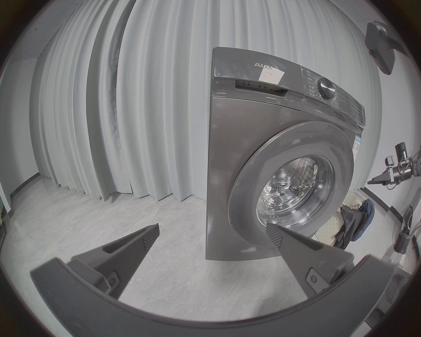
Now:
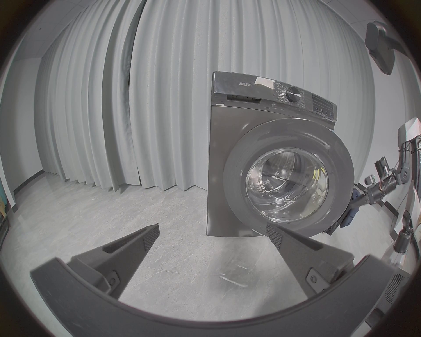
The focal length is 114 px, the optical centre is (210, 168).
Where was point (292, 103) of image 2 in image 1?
[326, 100]
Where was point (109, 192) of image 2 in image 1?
[100, 201]
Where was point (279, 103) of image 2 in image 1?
[310, 99]
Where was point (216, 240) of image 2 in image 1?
[216, 264]
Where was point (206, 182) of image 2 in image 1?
[204, 189]
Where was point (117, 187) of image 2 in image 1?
[107, 196]
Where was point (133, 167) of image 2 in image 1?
[124, 174]
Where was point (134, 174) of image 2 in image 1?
[125, 181]
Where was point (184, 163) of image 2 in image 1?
[179, 171]
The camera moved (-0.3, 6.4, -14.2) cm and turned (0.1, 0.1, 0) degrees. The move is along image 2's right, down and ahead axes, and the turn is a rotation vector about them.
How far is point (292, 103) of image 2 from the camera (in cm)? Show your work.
In image 1: (326, 100)
Lens distortion: too large to triangulate
Depth by eye ≈ 32.5 cm
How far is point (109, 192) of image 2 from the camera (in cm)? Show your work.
In image 1: (100, 201)
Lens distortion: too large to triangulate
Depth by eye ≈ 94.9 cm
